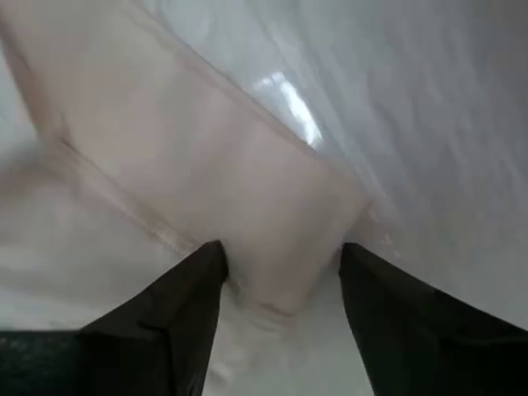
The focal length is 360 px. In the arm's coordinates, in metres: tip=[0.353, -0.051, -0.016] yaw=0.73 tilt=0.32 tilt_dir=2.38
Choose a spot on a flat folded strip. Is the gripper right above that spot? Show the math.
Flat folded strip: pixel (271, 248)
Where the gripper would land: (279, 260)
Offset right in the image ~ -0.002 m
Offset up in the image ~ 0.005 m
Image right, in the arm's axes = (cos(yaw), sin(yaw)) = (cos(0.73), sin(0.73)) = (0.745, 0.667)
Image up, in the arm's axes = (-sin(yaw), cos(yaw)) = (-0.667, 0.745)
Move = offset right * image right + offset up * image up = -0.002 * (0.745, 0.667) + 0.005 * (-0.667, 0.745) = (-0.005, 0.002) m
New position = tip + move = (0.353, -0.051) + (-0.005, 0.002) = (0.348, -0.049) m
Length of the move = sqrt((-0.005)**2 + 0.002**2) = 0.005 m
Lined up (within 0.02 m)? 0.005 < 0.02, so yes
